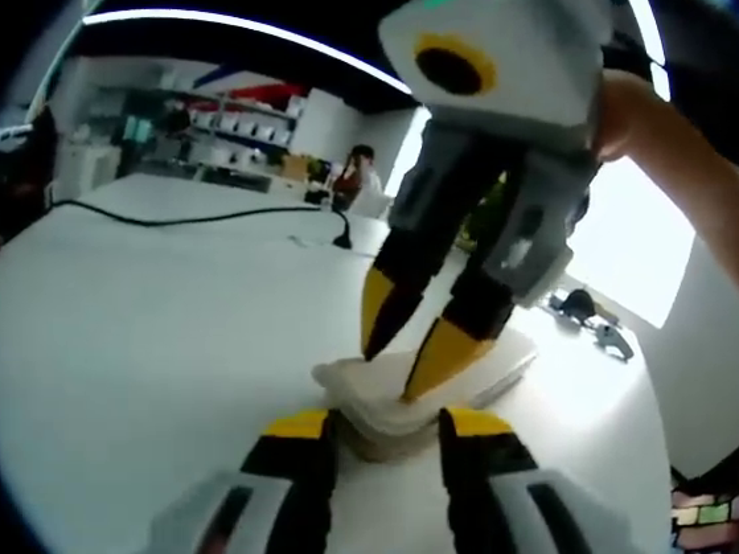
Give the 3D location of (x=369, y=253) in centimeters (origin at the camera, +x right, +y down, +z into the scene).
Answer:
(0.0, -4.5, 51.7)

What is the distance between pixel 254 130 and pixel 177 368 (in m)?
4.757

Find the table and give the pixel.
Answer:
[144,319]

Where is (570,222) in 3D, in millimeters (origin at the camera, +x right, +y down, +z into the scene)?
(73, -21, 80)

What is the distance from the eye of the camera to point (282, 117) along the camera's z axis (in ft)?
12.917

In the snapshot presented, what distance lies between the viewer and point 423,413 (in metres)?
0.121

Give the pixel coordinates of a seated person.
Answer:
(356,176)

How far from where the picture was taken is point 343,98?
433.9 cm

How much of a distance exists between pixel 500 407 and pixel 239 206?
0.606 meters

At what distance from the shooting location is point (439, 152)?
4.70 inches

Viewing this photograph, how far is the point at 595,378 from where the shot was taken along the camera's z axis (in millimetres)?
281

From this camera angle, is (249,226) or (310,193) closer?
(249,226)

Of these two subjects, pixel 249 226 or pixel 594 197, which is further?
pixel 594 197

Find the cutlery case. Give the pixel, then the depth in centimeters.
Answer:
(385, 403), 12.0 centimeters

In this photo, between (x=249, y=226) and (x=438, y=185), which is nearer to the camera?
(x=438, y=185)

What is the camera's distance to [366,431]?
0.350ft

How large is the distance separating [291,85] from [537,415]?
17.171 ft

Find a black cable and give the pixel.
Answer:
[197,221]

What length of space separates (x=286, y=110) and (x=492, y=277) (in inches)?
198.02

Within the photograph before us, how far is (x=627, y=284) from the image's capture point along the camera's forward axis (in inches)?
59.39

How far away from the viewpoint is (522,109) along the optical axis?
0.067m
